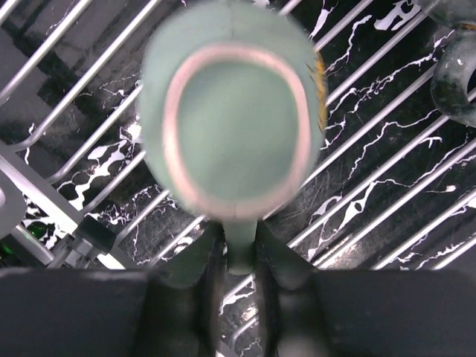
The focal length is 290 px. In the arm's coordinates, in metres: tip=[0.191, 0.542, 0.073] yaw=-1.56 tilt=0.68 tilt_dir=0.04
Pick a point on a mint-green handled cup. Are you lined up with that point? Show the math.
Mint-green handled cup: at (232, 108)
Spot straight below the gripper: (237, 219)
Gap right in the picture ~ 0.001 m
Gap up in the picture ~ 0.053 m
Picture right, in the arm's axes = (cos(yaw), sin(yaw)) = (cos(-1.56), sin(-1.56)) = (0.011, -1.000)
Picture up, in the arm's axes = (-sin(yaw), cos(yaw)) = (1.000, 0.011)
Move = gap right * picture right + gap up * picture up = 0.001 * (0.011, -1.000) + 0.053 * (1.000, 0.011) = (0.053, 0.000) m
Goal = tip + move = (0.191, 0.542) + (0.053, 0.000) = (0.244, 0.542) m
Distance to move = sqrt(0.053**2 + 0.000**2) = 0.053 m
Lined up (within 0.02 m)? 0.053 >= 0.02, so no
